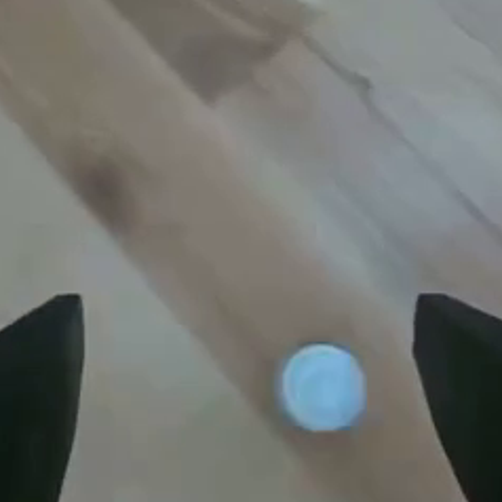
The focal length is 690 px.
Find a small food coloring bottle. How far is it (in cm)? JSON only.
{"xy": [321, 387], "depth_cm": 13.5}
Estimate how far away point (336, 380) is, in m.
0.14
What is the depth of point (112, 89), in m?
0.20
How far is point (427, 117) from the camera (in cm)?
18.3
